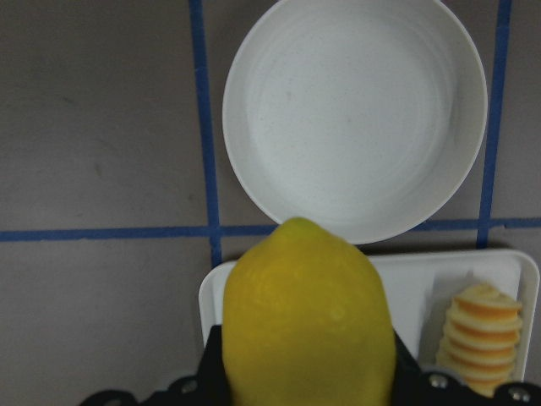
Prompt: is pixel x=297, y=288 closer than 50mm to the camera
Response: nope

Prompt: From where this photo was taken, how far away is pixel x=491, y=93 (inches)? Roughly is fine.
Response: 12in

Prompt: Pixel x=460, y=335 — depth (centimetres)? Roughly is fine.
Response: 33cm

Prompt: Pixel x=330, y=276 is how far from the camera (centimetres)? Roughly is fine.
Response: 13cm

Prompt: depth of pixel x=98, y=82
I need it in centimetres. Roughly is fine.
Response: 31cm

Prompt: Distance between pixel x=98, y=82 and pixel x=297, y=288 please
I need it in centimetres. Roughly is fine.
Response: 26cm

